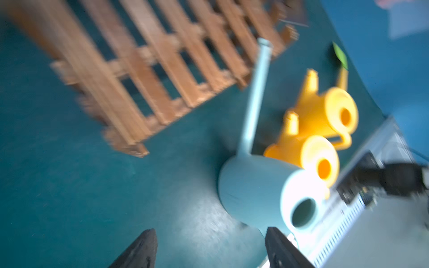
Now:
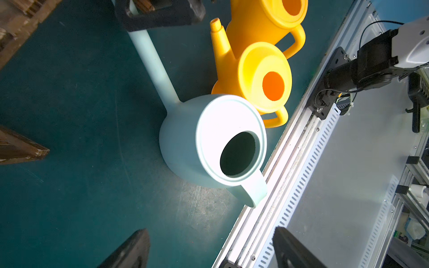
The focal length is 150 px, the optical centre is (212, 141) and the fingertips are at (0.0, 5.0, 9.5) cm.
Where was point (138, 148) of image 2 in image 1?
[203, 173]
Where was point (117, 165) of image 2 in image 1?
[184, 180]
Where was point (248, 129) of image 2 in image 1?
[312, 197]
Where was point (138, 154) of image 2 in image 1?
[202, 177]
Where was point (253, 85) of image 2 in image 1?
[311, 164]
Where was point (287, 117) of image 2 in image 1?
[328, 194]
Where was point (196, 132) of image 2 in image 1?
[282, 189]
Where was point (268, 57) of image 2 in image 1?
[326, 149]
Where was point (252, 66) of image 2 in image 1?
[313, 152]
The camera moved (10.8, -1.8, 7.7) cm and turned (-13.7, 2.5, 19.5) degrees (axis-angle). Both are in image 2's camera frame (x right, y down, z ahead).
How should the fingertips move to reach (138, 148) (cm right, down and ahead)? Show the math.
In image 1: (203, 173)
Lens distortion: small
With the camera's turn undone = (203, 173) rotated by (13.7, -2.5, -19.5) degrees = (202, 140)
Parallax in x = 202 - 138 = 64 px
Pixels from centre = 202 - 212 = -10 px
Depth = (focal length × move right - pixels from centre × move ahead) / parallax = (150 × 10.8 - (-10) × 7.7) / 64 = (1620 - (-77)) / 64 = 1697 / 64 = 26.5 cm
Right of the camera = (x - centre x) × depth / focal length = (138 - 212) × 26.5 / 150 = -13.1 cm
Down from the camera = (y - centre y) × depth / focal length = (148 - 141) × 26.5 / 150 = 1.2 cm
From the fingertips = (right, down, depth) - fingertips = (-13.1, 1.2, 26.5) - (0.0, 5.0, 9.5) = (-13.1, -3.8, 17.0) cm
If I closed now, would that point be between the fingertips? no
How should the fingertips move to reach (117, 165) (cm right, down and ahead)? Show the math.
In image 1: (184, 180)
Lens distortion: small
With the camera's turn undone = (184, 180) rotated by (13.7, -2.5, -19.5) degrees = (187, 152)
Parallax in x = 187 - 117 = 70 px
Pixels from centre = 187 - 212 = -25 px
Depth = (focal length × move right - pixels from centre × move ahead) / parallax = (150 × 10.8 - (-25) × 7.7) / 70 = (1620 - (-192.5)) / 70 = 1812.5 / 70 = 25.9 cm
Right of the camera ≈ -16.4 cm
Down from the camera ≈ 3.8 cm
From the fingertips = (right, down, depth) - fingertips = (-16.4, 3.8, 25.9) - (0.0, 5.0, 9.5) = (-16.4, -1.2, 16.4) cm
If I closed now, would that point be between the fingertips? no
